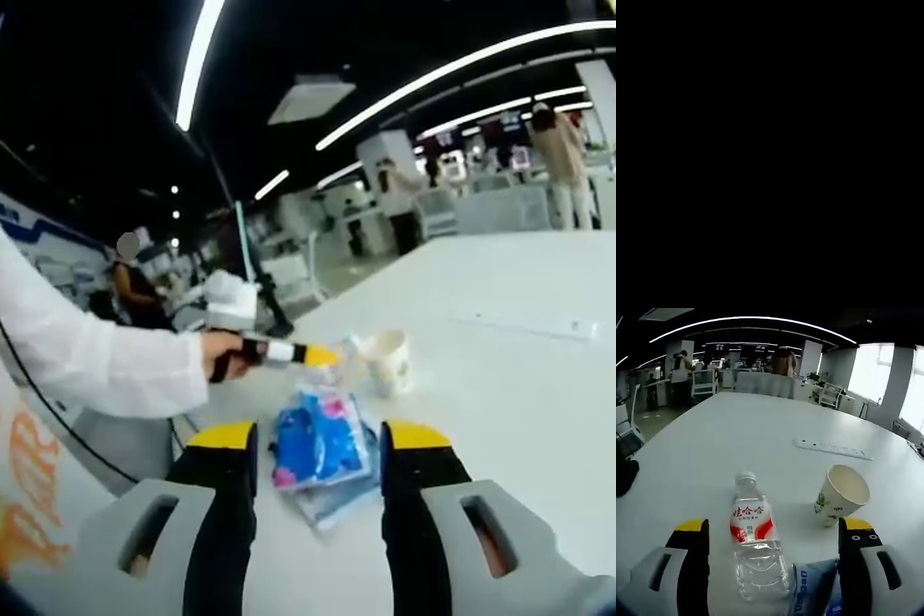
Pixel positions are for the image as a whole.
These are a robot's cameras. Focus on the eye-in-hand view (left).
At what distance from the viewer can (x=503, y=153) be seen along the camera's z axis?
216.1 cm

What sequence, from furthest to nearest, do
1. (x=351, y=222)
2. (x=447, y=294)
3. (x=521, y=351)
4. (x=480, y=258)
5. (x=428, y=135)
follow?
(x=351, y=222)
(x=428, y=135)
(x=480, y=258)
(x=447, y=294)
(x=521, y=351)

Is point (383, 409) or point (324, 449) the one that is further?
point (383, 409)

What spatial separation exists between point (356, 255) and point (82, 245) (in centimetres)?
483.0

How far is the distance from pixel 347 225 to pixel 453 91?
3552 millimetres

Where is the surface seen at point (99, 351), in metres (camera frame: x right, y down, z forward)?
(-0.239, 0.053, 0.242)

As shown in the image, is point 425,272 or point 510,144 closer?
point 425,272

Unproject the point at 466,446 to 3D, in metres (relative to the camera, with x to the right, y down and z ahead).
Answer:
(0.172, 0.152, 0.232)

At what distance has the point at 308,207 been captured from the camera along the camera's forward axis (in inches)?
189.19

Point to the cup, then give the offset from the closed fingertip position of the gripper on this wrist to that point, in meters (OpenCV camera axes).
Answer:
(388, 361), offset (0.089, 0.017, 0.205)

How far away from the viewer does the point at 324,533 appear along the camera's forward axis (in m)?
0.20

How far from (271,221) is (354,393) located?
474.4 centimetres

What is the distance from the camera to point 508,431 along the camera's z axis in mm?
215

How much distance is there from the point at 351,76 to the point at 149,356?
3.91 metres

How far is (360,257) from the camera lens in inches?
188.95

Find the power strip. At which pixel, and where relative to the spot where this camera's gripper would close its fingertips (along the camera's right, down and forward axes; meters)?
(526, 324), offset (0.354, -0.021, 0.220)

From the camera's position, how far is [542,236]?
0.61m

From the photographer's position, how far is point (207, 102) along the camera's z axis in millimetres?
2331

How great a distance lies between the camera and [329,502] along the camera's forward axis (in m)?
0.23
